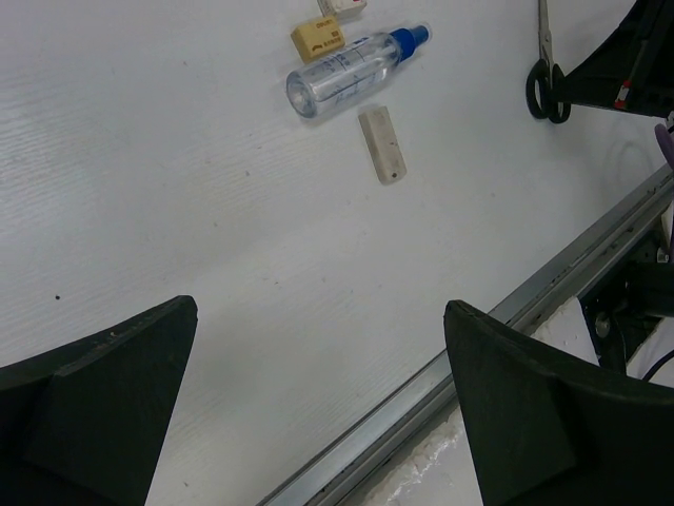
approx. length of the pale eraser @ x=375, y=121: 55 mm
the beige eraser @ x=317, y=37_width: 23 mm
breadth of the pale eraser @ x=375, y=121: 22 mm
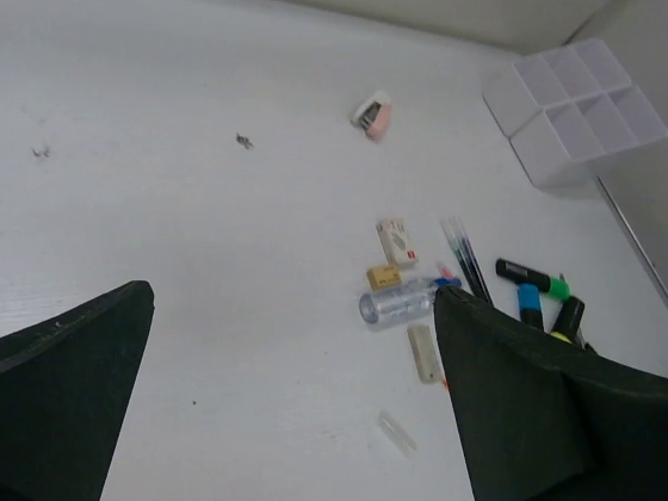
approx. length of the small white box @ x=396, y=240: 56 mm
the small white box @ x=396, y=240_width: 33 mm
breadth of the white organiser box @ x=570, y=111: 198 mm
